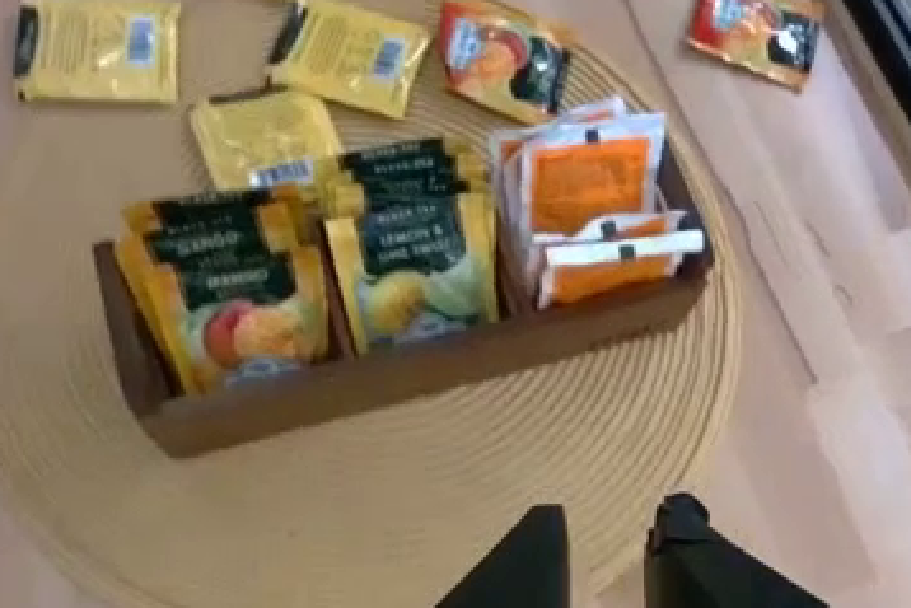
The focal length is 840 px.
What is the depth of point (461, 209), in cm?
34.3
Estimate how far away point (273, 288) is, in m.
0.332
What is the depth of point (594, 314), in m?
0.354
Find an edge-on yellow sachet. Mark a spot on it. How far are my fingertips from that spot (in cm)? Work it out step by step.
Where the fingertips would meet: pixel (622, 549), depth ≈ 10.9 cm
Edge-on yellow sachet: pixel (97, 41), depth ≈ 41.1 cm
Ahead = object depth - fingertip depth = 41.1 - 10.9 = 30.2 cm
Right of the fingertips ≈ -23.2 cm
Down from the fingertips ≈ -20.1 cm
Total distance = √(ahead² + right² + down²) = √(30.2² + (-23.2)² + (-20.1)²) = 43.1 cm
